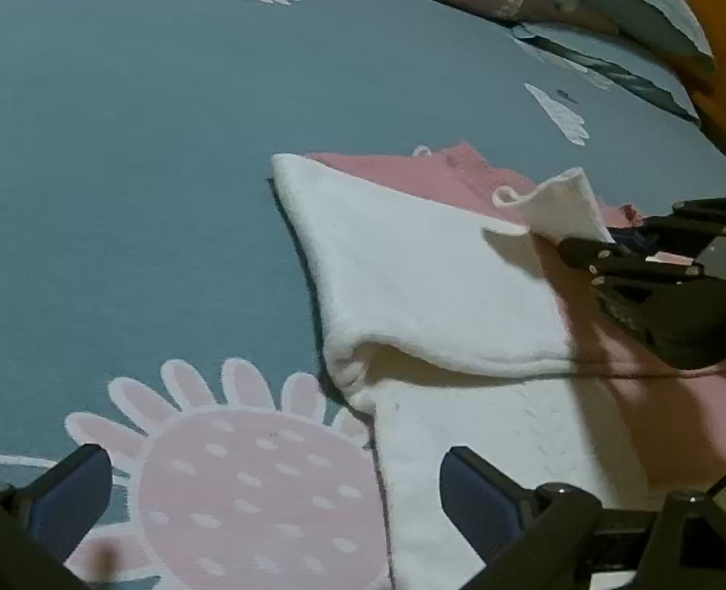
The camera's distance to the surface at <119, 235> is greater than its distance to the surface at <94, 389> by 0.062 m.
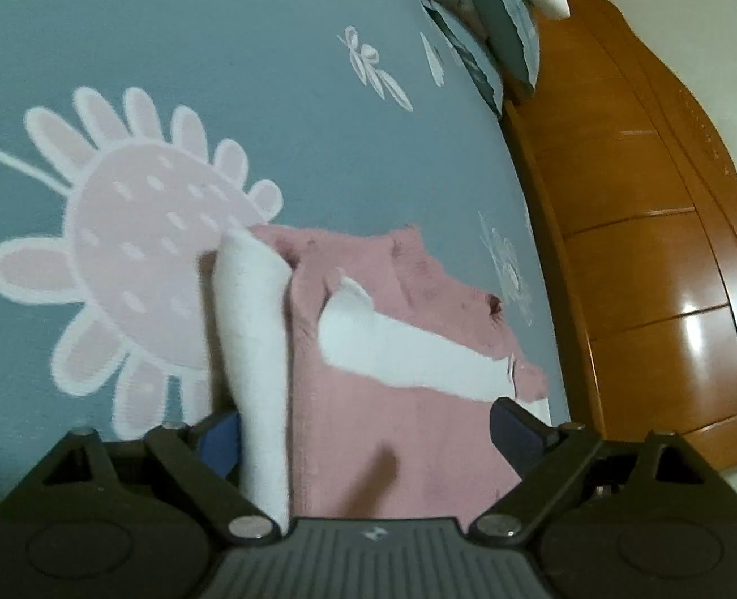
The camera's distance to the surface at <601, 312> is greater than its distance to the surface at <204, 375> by 0.751 m.
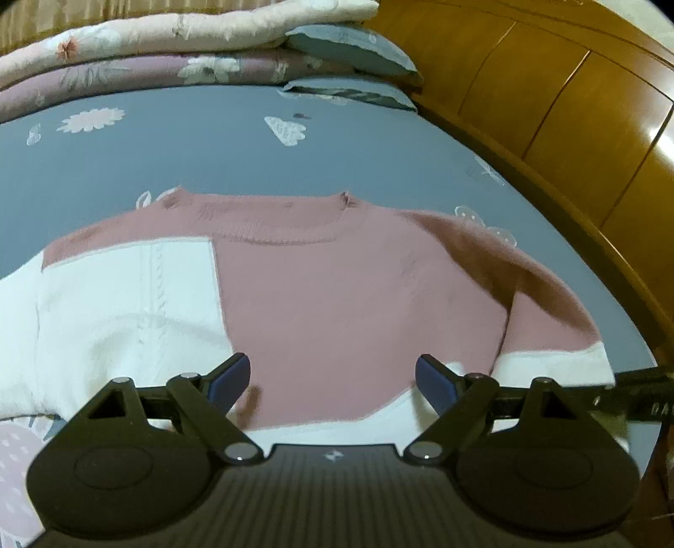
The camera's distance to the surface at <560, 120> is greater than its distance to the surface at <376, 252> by 0.195 m.
